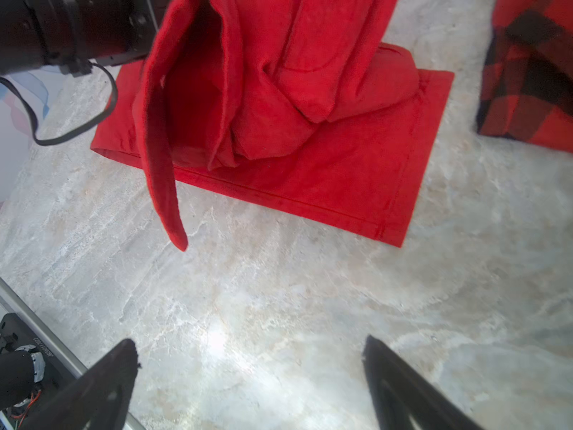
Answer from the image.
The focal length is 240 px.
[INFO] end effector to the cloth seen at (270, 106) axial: 12.6 centimeters
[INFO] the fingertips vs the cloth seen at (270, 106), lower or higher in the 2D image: Lower
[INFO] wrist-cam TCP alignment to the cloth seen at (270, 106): Right by 1.5 centimeters, up by 7.4 centimeters
